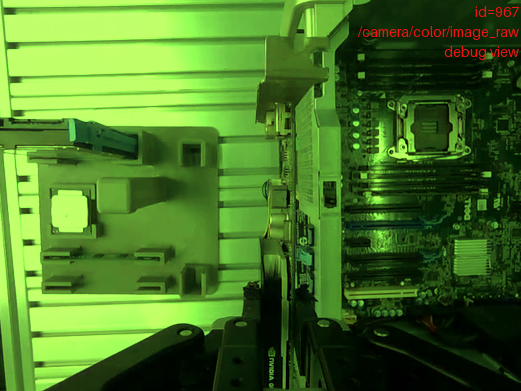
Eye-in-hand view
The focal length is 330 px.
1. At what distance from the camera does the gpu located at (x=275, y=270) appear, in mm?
142
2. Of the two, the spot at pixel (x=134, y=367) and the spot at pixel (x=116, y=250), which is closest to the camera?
spot at pixel (x=134, y=367)
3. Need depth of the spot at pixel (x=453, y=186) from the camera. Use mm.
393
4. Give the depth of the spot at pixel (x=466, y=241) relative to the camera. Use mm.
393
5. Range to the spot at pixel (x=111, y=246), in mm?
402
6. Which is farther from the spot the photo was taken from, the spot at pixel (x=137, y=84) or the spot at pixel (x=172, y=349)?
spot at pixel (x=137, y=84)
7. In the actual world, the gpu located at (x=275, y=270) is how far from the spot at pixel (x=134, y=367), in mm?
73
